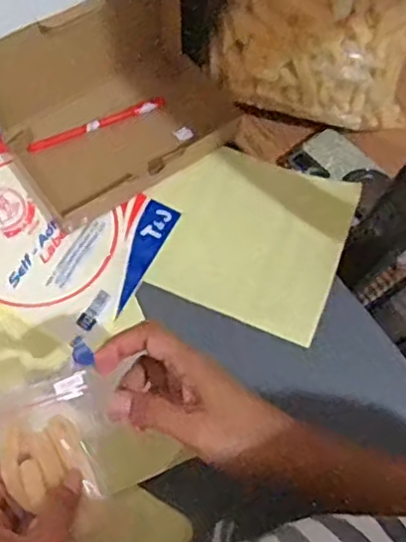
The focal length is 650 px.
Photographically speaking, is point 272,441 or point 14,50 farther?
point 14,50

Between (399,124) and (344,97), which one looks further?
(399,124)

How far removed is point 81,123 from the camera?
624mm

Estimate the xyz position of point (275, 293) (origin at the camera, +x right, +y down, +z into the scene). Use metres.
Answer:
(0.063, 0.020, 0.593)

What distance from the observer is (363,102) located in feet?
2.096

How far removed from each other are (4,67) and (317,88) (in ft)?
0.937

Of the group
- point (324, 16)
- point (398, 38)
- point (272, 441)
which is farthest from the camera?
point (398, 38)

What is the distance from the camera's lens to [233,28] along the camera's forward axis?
1.937ft

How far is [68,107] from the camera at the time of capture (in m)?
0.609

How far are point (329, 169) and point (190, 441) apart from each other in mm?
376

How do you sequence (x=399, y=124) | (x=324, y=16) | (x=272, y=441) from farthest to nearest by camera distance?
1. (x=399, y=124)
2. (x=324, y=16)
3. (x=272, y=441)

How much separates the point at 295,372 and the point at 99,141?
0.281 meters

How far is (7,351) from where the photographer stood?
0.538 metres

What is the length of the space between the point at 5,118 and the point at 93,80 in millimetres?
96

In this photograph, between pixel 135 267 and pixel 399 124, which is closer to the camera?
pixel 135 267

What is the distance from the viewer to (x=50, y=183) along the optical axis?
1.939ft

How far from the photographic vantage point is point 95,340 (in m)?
0.552

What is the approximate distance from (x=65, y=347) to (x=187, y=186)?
0.192m

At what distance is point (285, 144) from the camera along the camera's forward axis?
685 mm

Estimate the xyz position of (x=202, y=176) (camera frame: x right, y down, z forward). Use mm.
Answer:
(-2, -91, 620)

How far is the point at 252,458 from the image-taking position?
1.300 feet

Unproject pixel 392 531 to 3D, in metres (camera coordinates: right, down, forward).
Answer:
(0.083, 0.115, 0.302)

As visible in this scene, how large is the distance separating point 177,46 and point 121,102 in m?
0.077
